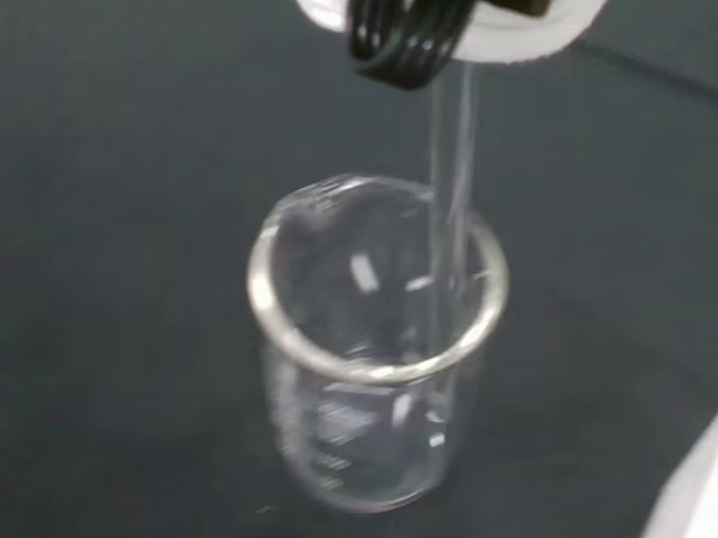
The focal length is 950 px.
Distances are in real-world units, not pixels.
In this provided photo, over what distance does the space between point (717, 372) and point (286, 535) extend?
0.17 metres

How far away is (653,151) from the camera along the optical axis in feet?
1.41

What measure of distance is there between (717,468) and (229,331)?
185 mm

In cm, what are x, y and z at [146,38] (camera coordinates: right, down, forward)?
(-10.1, -11.1, 45.9)

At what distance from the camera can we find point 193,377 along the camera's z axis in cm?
34.8

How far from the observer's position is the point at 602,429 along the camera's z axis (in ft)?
1.12

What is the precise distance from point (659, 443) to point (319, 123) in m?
0.20

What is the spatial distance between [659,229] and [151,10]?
0.26 metres

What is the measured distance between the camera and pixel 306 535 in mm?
313

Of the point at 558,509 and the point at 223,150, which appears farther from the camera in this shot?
the point at 223,150

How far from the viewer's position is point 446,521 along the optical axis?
0.32 meters

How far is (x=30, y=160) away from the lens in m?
0.41

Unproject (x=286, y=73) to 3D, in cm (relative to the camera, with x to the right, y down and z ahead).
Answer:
(-3.4, -9.2, 44.9)

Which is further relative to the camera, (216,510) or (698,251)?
(698,251)

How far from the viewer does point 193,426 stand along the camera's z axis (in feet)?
1.10

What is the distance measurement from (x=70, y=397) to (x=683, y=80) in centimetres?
31.4

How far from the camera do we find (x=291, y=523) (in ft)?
1.04

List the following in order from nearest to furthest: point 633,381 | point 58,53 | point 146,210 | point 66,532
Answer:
point 66,532, point 633,381, point 146,210, point 58,53

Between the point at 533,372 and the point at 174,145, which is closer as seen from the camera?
the point at 533,372

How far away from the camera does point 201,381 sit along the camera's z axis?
1.138 feet

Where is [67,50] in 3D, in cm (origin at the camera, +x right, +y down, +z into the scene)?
(-13.7, -10.3, 45.1)

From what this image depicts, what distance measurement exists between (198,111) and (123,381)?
5.60 inches

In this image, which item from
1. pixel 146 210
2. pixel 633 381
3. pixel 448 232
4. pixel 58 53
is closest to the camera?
pixel 448 232
